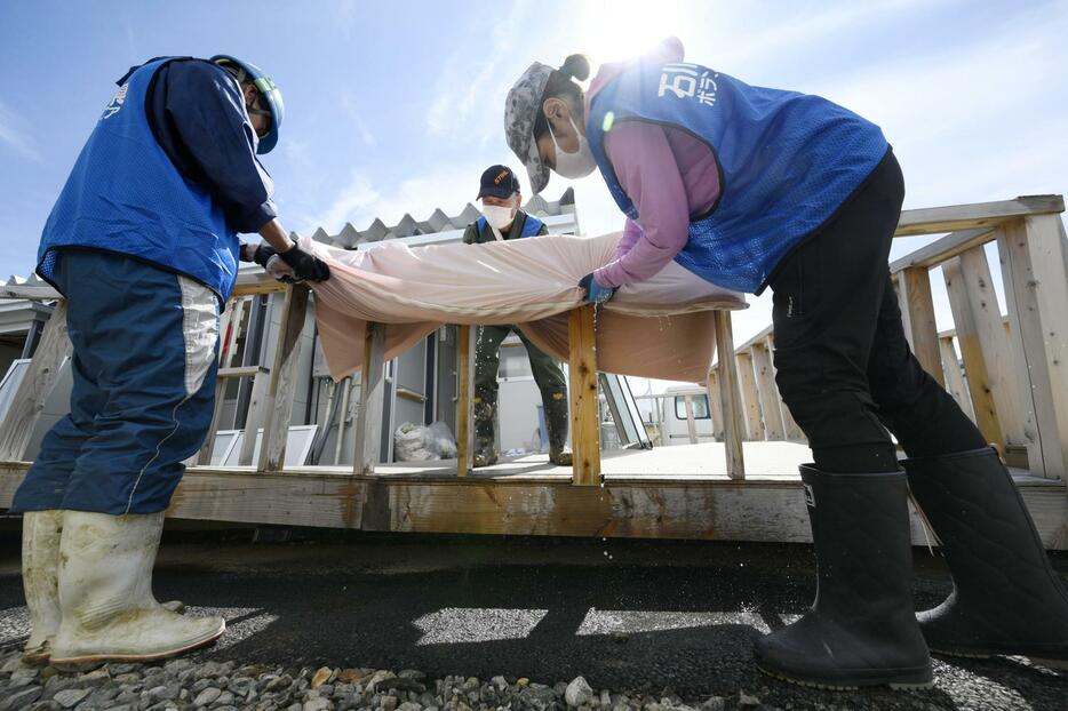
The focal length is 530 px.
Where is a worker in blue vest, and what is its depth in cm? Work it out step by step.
Pixel: (144, 343)
Opposite edges: (80, 658), (199, 60)
Span in the image = sqrt((199 - 80)^2 + (658 - 60)^2) = 610 px
True span: about 115.9 cm
Distance from the camera = focal length * true span / span in the image = 530 * 115.9 / 610 = 100.7 cm
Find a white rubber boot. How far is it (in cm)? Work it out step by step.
Pixel: (118, 593)
Opposite edges: (72, 511), (152, 657)
Span in the image = sqrt((152 - 72)^2 + (657 - 511)^2) = 166 px
True span: about 29.8 cm
Distance from the camera = focal length * true span / span in the image = 530 * 29.8 / 166 = 95.1 cm
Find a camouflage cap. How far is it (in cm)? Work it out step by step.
Pixel: (525, 121)
Opposite edges: (527, 68), (534, 193)
Span in the image = sqrt((534 - 527)^2 + (193 - 68)^2) = 125 px
True span: about 29.7 cm
Distance from the camera = focal length * true span / span in the image = 530 * 29.7 / 125 = 125.9 cm
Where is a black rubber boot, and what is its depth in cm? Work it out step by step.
Pixel: (855, 590)
Opposite edges: (846, 688), (865, 476)
Span in the image = sqrt((865 - 846)^2 + (688 - 476)^2) = 213 px
True span: about 32.5 cm
Distance from the camera = focal length * true span / span in the image = 530 * 32.5 / 213 = 80.9 cm
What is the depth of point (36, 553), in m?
0.970
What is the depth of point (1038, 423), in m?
1.362
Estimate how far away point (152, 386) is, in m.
0.986
